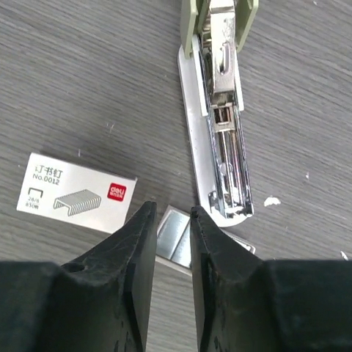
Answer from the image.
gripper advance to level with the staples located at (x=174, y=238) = 6 mm.
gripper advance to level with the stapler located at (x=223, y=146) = 32 mm.
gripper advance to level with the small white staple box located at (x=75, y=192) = 15 mm.
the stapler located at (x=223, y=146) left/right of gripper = Right.
